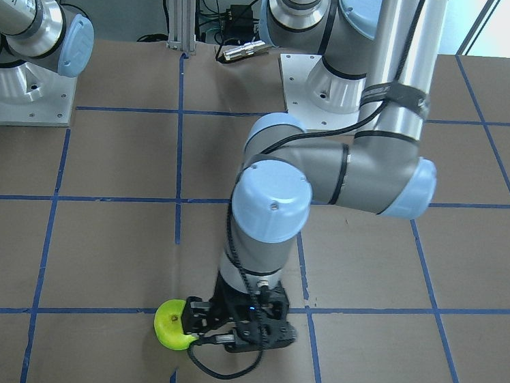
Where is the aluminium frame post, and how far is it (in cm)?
(181, 4), 108.8 cm
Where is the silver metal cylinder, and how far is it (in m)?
(247, 49), 1.178 m
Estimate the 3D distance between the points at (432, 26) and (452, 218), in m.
0.547
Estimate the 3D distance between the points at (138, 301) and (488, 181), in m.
0.792
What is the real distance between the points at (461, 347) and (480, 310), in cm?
8.8
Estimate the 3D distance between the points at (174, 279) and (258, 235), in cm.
42.3
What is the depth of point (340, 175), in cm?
54.2
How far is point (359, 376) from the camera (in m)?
0.810
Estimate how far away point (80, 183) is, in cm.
98.6
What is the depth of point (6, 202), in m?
0.948
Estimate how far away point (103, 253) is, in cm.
90.4
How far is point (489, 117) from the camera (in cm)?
113.1
